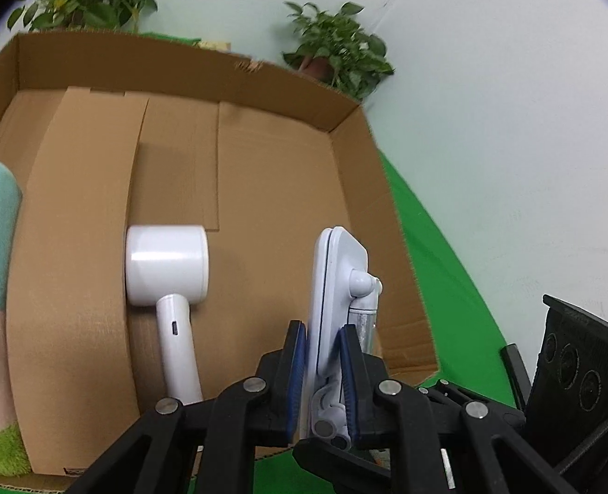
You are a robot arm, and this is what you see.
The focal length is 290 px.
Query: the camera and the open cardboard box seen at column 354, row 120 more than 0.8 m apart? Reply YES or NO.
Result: NO.
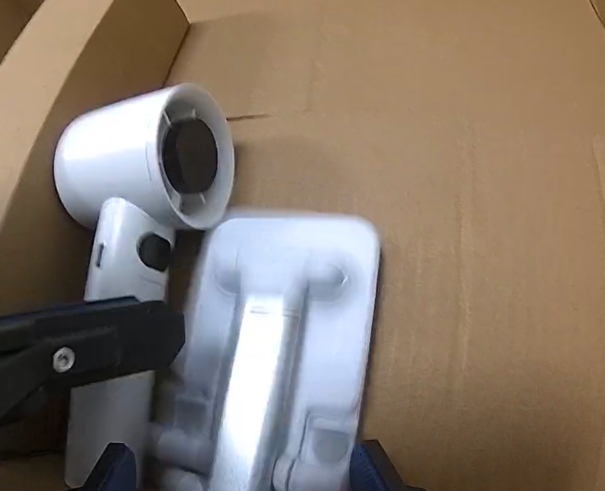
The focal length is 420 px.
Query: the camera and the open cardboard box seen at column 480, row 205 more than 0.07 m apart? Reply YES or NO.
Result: YES.
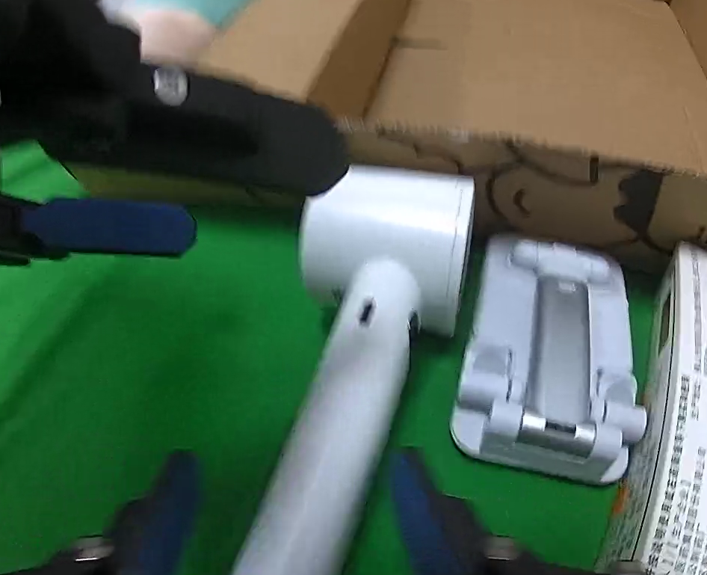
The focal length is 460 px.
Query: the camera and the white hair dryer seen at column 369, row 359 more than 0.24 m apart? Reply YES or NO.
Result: NO.
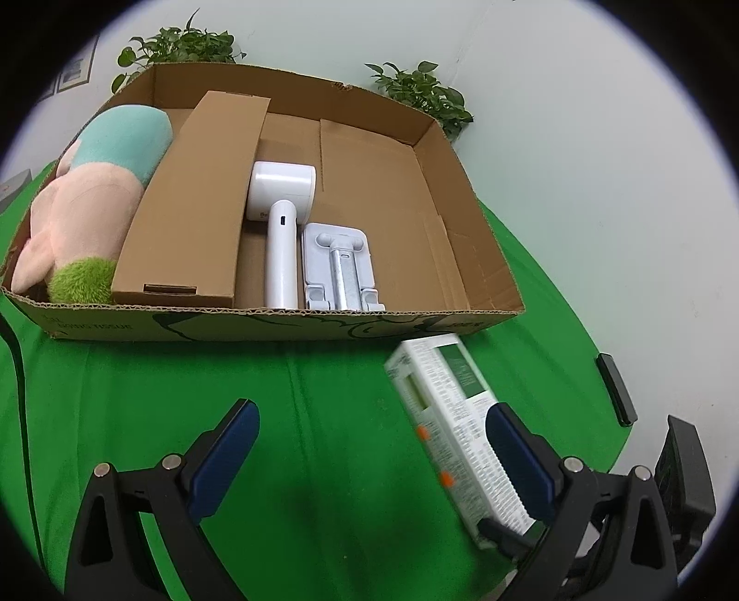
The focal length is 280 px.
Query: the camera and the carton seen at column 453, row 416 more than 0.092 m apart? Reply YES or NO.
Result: YES.
